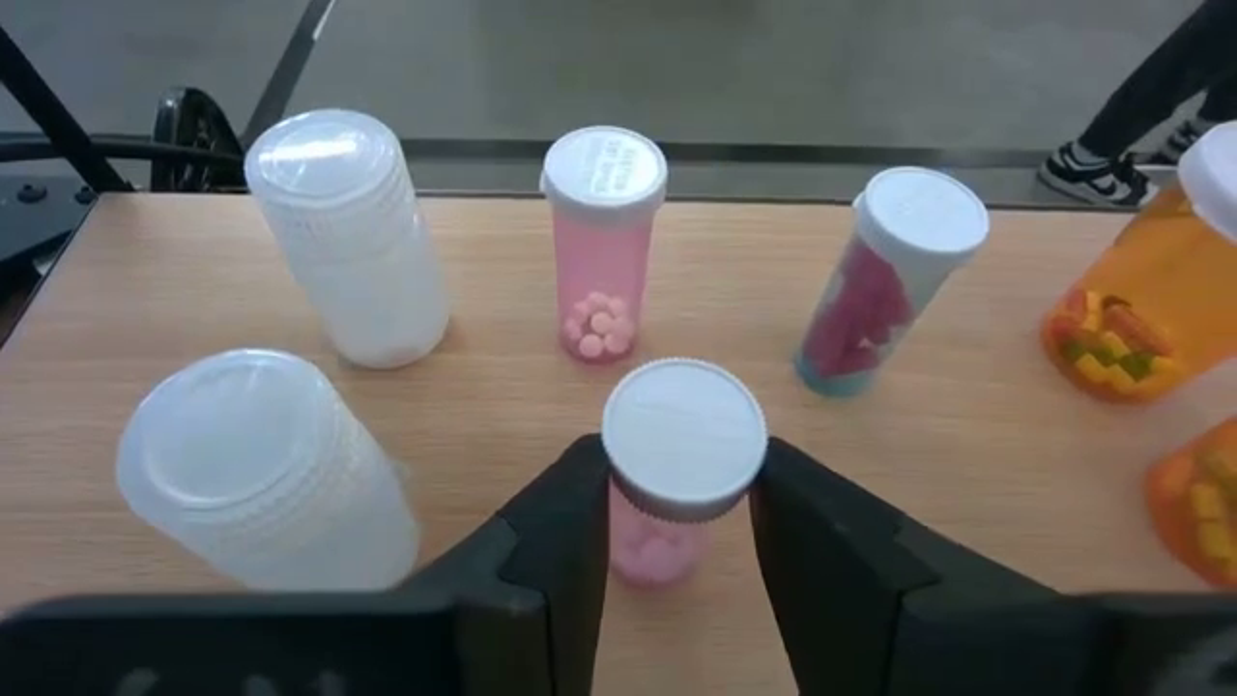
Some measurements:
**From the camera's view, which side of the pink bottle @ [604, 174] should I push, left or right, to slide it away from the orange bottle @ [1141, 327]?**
Right.

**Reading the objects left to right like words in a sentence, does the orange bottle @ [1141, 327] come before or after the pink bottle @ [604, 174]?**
After.

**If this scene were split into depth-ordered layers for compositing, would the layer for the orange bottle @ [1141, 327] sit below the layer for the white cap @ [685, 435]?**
Yes.

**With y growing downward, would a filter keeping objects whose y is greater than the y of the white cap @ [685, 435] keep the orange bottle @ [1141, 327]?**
No.

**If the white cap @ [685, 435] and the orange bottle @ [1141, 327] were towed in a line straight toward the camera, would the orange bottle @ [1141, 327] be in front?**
No.

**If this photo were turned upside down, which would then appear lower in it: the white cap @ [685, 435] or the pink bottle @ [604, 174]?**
The pink bottle.

